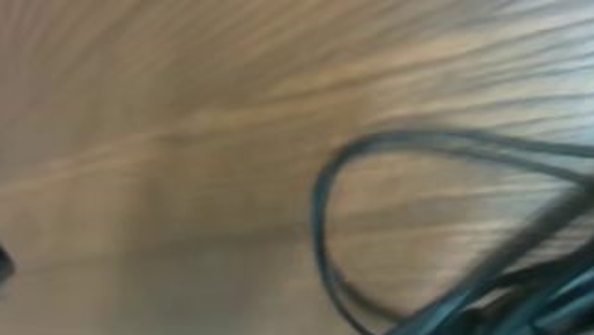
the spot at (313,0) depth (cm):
30
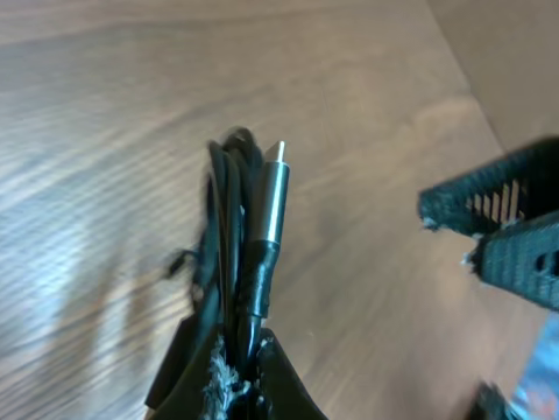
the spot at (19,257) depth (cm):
26
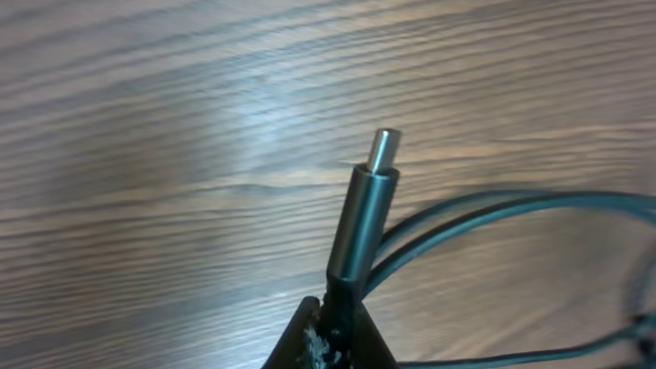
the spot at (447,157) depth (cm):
28
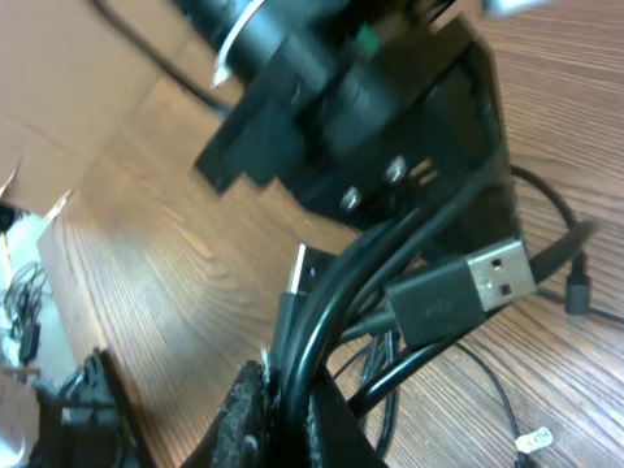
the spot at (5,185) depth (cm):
76
